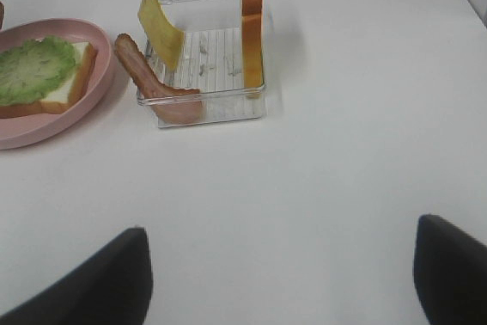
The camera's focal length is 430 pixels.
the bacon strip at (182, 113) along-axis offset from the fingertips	13.4 inches
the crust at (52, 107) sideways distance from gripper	Left by 9.5 inches
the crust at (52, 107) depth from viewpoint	18.9 inches
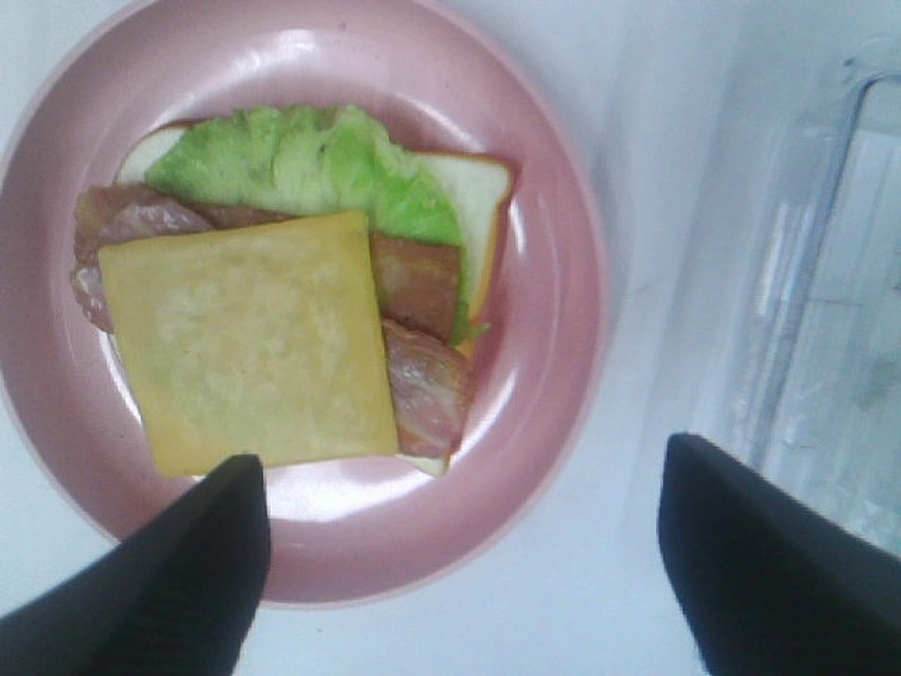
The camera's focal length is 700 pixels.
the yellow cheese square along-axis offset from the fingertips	4.6 inches
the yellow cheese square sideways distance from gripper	Left by 2.6 inches
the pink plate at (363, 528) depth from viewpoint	10.3 inches
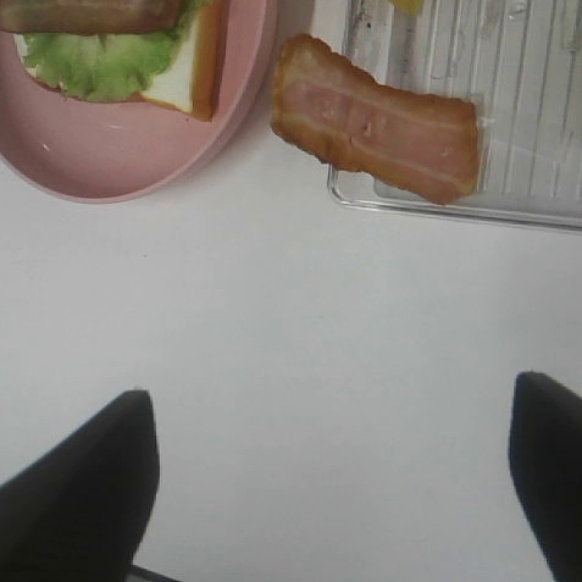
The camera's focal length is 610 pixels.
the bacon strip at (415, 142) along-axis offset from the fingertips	7.6 inches
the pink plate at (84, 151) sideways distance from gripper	Left by 5.6 inches
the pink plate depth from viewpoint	14.5 inches
